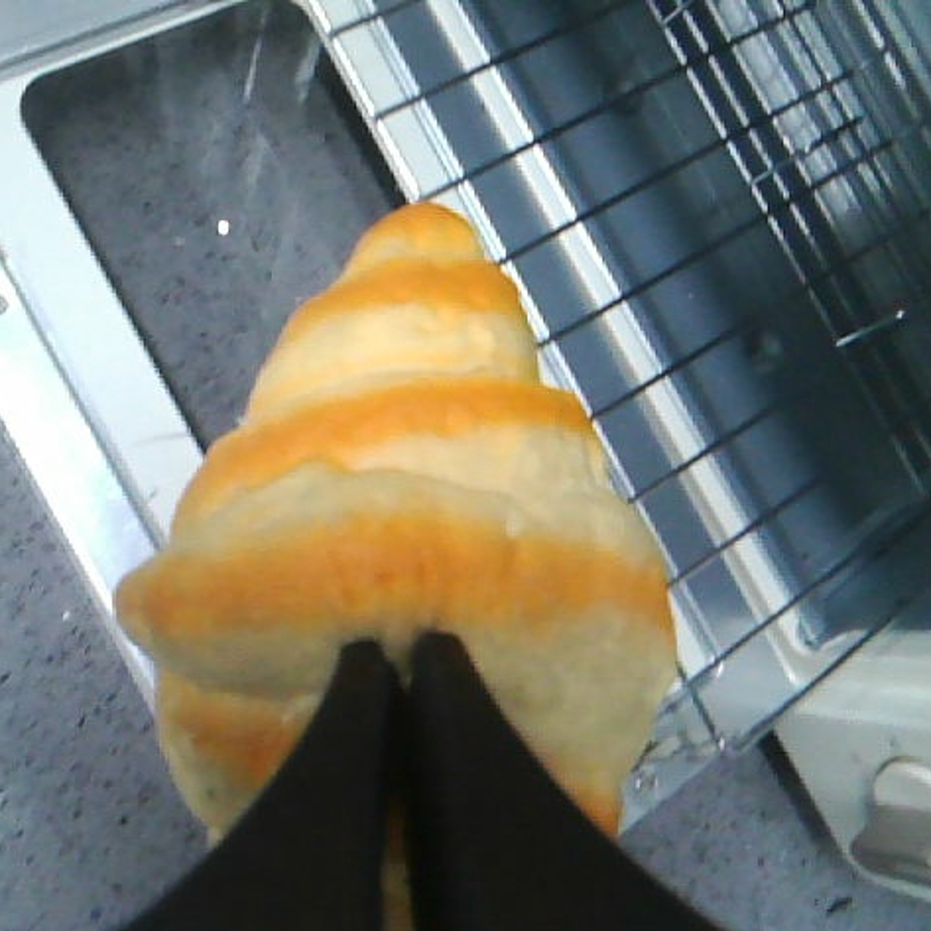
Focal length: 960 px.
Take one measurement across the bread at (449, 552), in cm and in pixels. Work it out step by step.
Real span ≈ 6.8 cm
Endpoints: (158, 709), (609, 467)
Span in pixels = √((609 − 158)² + (709 − 467)²) = 512 px
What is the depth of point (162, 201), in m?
0.297
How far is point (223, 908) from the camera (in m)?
0.065
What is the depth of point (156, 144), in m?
0.300
